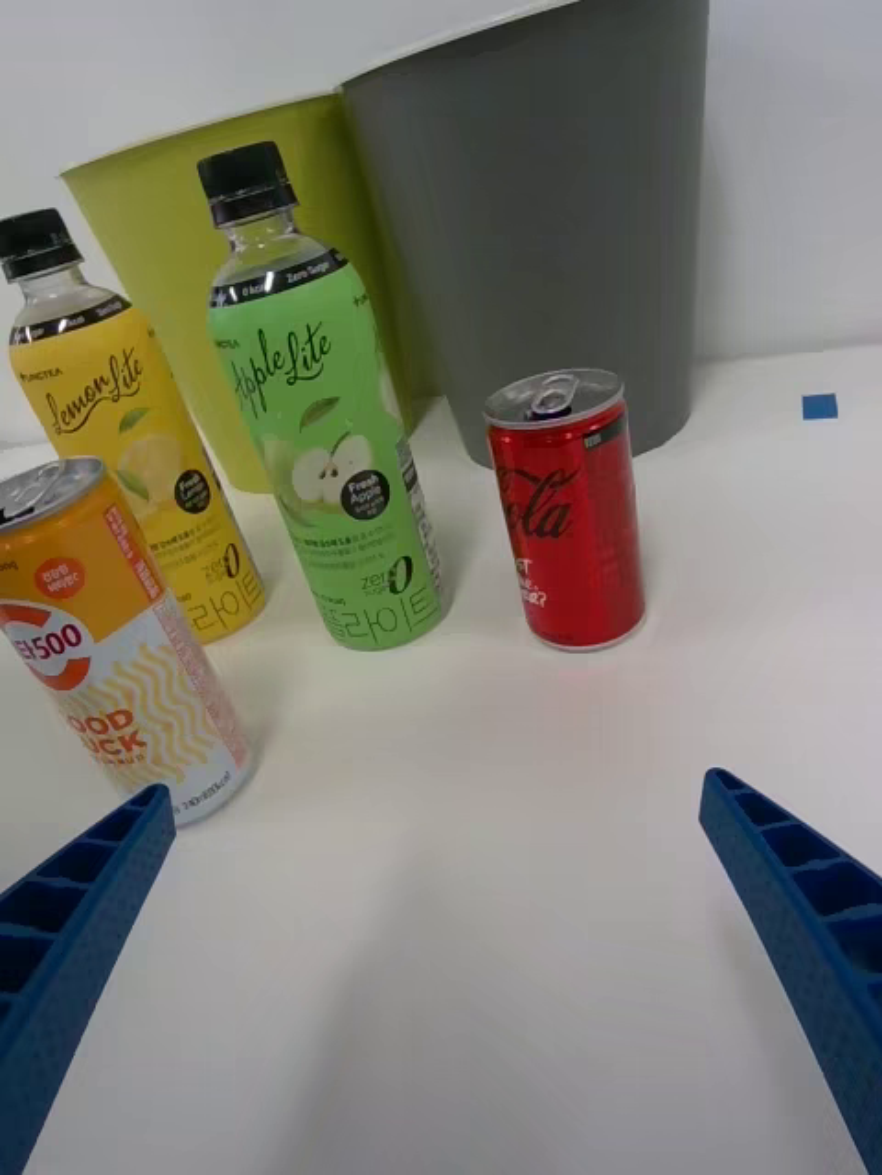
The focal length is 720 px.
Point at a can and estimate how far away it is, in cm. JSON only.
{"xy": [561, 463], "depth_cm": 25.3}
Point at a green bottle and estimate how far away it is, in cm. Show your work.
Location: (298, 340)
Endpoints: (230, 151), (405, 640)
Apparent size = √((405 - 230)² + (640 - 151)²) = 519 px
True size ≈ 20.3 cm
Distance = focal length · true size / apparent size = 720 · 20.3 / 519 = 28.2 cm
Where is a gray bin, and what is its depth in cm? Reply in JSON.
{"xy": [561, 186], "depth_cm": 35.0}
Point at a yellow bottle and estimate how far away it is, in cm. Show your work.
Location: (87, 369)
Endpoints: (60, 454), (178, 395)
Apparent size = √((178 - 60)² + (454 - 395)²) = 132 px
True size ≈ 5.8 cm
Distance = focal length · true size / apparent size = 720 · 5.8 / 132 = 31.6 cm
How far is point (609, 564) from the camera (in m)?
0.280
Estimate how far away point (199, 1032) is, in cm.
20.5
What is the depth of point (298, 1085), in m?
0.187
